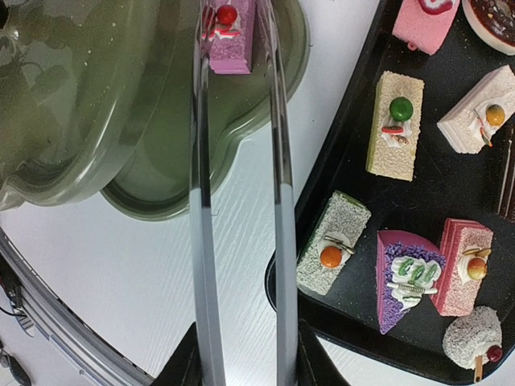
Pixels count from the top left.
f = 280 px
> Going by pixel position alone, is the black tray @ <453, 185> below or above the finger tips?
above
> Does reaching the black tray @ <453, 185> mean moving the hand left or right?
right
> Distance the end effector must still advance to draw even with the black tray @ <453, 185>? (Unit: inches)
4
